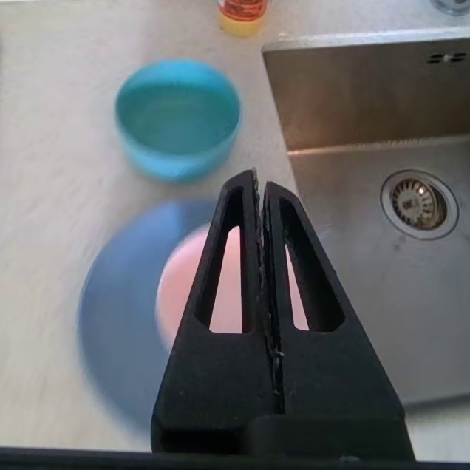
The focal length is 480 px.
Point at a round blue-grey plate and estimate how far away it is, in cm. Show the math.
Position in the image: (118, 308)
Edges: (103, 400), (159, 207)
Size in pixels = sqrt((159 - 103)**2 + (400 - 207)**2) = 201 px
Physical size ~ 15.5 cm
Depth = focal length * physical size / size in pixels = 480 * 15.5 / 201 = 37.0 cm
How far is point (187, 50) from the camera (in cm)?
53.0
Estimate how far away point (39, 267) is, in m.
0.400
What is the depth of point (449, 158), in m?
0.760
